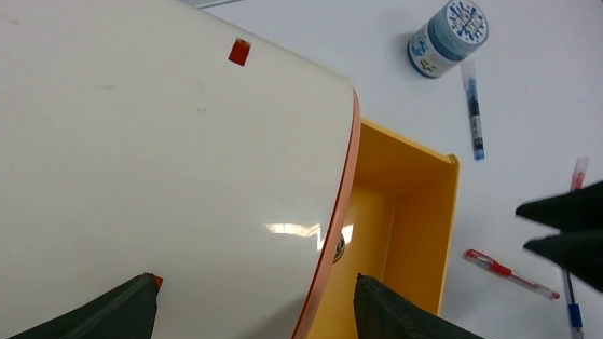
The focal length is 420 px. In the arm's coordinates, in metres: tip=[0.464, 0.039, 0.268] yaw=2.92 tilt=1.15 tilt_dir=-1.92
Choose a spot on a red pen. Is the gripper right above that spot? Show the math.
Red pen: at (471, 256)
Going straight down, the gripper lands at: (242, 290)
Offset right in the picture ≈ 0.335 m
Offset up in the picture ≈ 0.082 m
Picture right, in the arm's axes = (cos(yaw), sin(yaw)) = (cos(2.92), sin(2.92)) = (-0.976, 0.220)
Picture up, in the arm's axes = (-sin(yaw), cos(yaw)) = (-0.220, -0.976)
Move = offset right * picture right + offset up * picture up = 0.335 * (-0.976, 0.220) + 0.082 * (-0.220, -0.976) = (-0.345, -0.006) m
Goal = tip + move = (0.464, 0.039) + (-0.345, -0.006) = (0.119, 0.033) m
Distance to move = sqrt((-0.345)^2 + (-0.006)^2) = 0.345 m
Lined up (within 0.02 m)? 0.345 >= 0.02, so no
